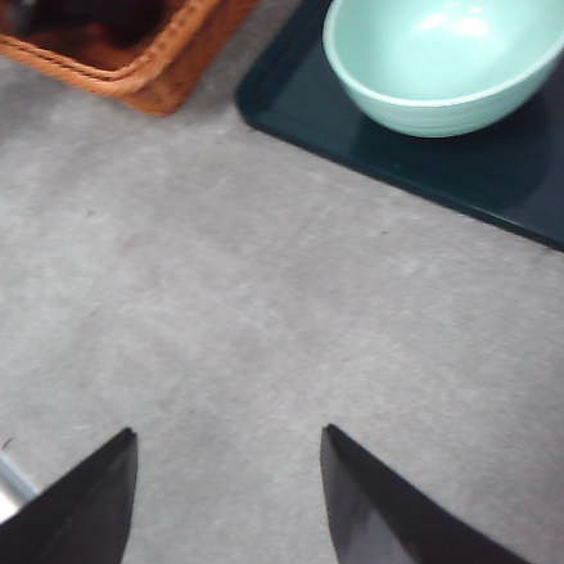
Q: If you pull the bowl at x=431, y=67 toward the centre of the photo, on which side of it are you, left or right?
A: left
Q: If a hand at the photo's centre reaches for the dark tray at x=542, y=174, does it go right or left?
A: right
